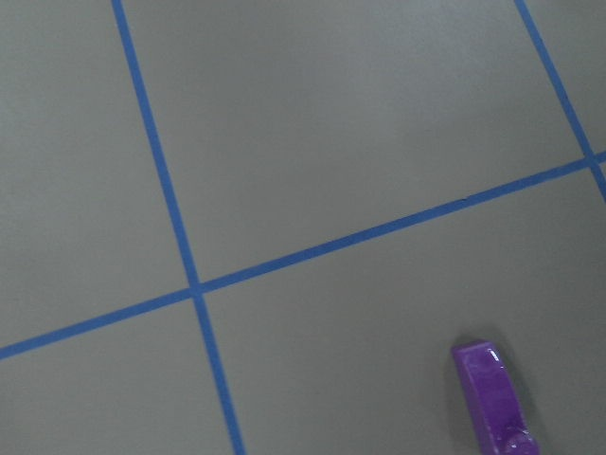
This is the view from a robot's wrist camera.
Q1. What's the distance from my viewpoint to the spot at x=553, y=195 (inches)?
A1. 16.7 inches

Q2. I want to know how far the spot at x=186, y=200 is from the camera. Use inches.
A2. 16.6 inches

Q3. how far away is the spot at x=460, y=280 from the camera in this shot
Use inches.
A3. 16.1 inches

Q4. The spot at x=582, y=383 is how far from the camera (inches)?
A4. 15.6 inches

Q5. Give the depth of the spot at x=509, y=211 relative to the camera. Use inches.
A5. 16.5 inches

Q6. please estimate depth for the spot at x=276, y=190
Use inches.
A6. 16.6 inches

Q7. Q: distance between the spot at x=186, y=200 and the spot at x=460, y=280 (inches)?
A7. 10.6 inches

